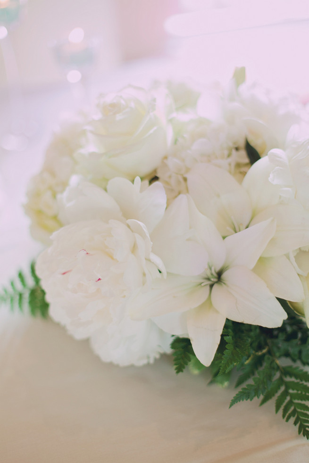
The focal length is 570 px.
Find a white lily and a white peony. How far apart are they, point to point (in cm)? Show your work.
White lily: at (208, 285), depth ≈ 47.3 cm
White peony: at (105, 268), depth ≈ 44.7 cm
Offset in the image plane ≈ 8.5 cm
Depth offset = 47.3 - 44.7 = 2.6 cm
Total distance = sqrt(offset in the image plane^2 + depth offset^2) = sqrt(8.5^2 + 2.6^2) = 8.9 cm
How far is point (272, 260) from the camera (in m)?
0.460
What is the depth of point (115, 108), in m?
0.514
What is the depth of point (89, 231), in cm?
46.7
